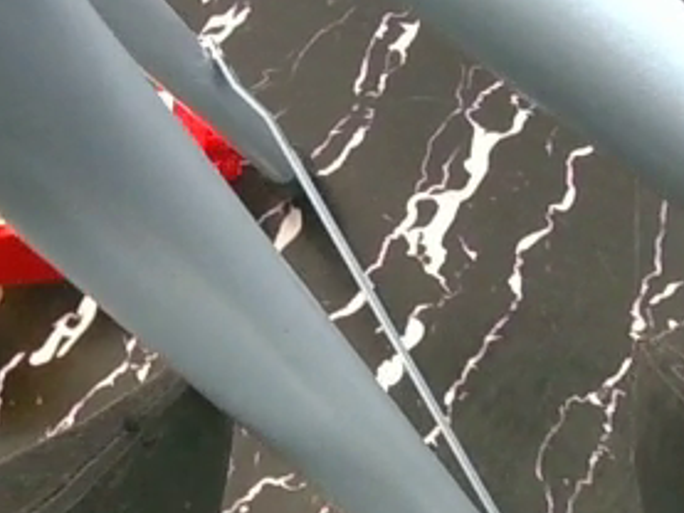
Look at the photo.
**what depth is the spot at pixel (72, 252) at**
I'd say 10.0 cm.

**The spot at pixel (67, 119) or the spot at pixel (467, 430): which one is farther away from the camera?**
The spot at pixel (467, 430) sits farther back.

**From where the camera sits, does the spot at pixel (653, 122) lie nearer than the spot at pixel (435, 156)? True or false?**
true

